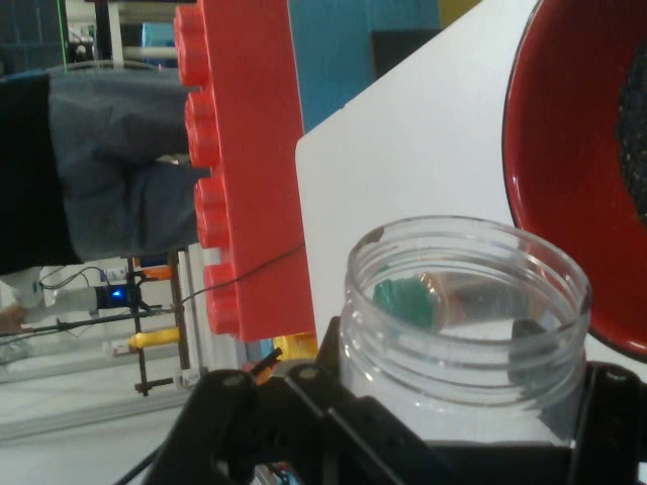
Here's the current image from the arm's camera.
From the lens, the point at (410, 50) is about 1.069 m away.
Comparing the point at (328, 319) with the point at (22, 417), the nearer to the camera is the point at (328, 319).
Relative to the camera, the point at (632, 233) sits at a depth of 0.262 m.
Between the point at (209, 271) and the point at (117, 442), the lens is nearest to the point at (209, 271).
